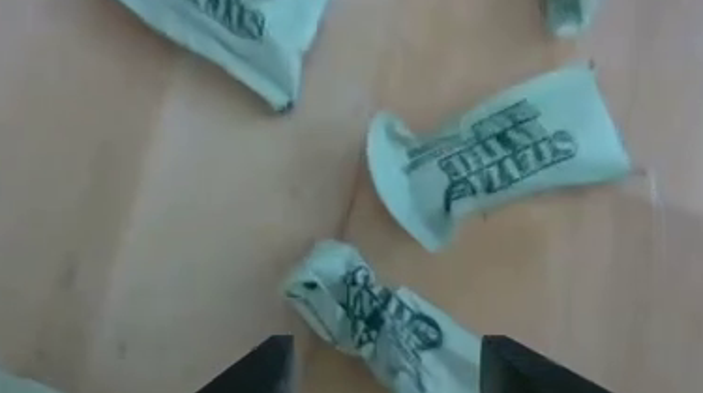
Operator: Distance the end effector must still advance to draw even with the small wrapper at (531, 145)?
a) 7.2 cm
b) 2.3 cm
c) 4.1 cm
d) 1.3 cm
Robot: c) 4.1 cm
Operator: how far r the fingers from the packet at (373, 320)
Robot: 1.4 cm
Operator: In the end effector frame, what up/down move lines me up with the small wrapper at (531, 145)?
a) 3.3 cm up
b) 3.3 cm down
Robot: a) 3.3 cm up
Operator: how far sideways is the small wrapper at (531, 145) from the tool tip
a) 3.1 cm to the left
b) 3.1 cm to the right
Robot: b) 3.1 cm to the right
